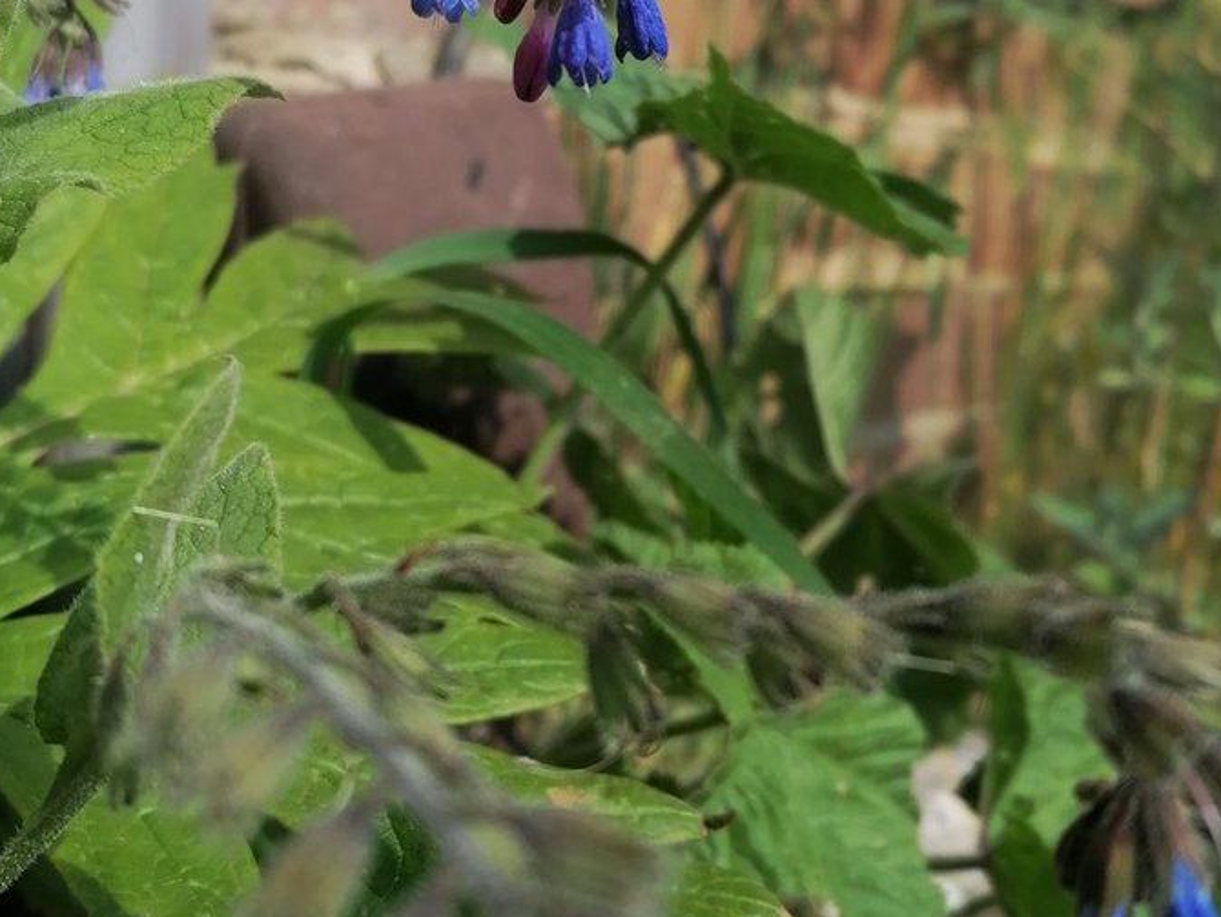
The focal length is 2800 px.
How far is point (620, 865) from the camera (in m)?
0.319
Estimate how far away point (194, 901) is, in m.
0.424
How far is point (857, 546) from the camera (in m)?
0.726
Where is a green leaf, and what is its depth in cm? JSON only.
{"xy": [646, 423], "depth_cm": 57.0}
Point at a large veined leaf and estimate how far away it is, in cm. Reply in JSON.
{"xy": [775, 154], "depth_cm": 61.5}
